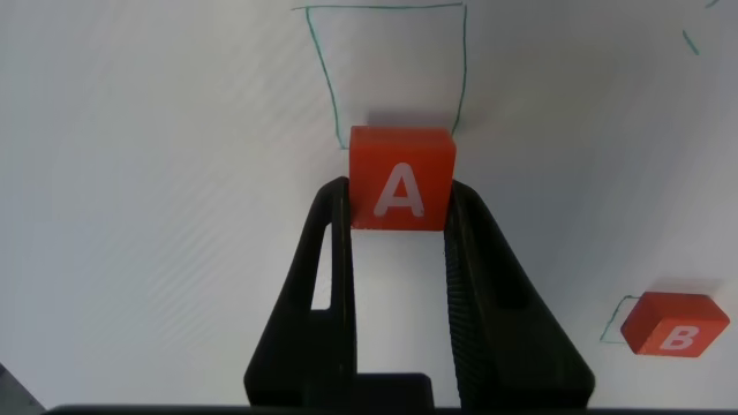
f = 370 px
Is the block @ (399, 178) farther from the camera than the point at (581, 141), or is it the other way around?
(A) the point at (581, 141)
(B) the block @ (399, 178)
(A) the point at (581, 141)
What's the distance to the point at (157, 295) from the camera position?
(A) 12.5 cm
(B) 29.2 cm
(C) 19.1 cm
(C) 19.1 cm
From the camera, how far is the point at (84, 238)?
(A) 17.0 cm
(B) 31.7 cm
(A) 17.0 cm
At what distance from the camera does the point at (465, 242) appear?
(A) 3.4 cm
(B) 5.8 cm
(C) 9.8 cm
(C) 9.8 cm
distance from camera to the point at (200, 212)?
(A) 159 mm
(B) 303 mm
(A) 159 mm
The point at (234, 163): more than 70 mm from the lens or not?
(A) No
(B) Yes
(B) Yes
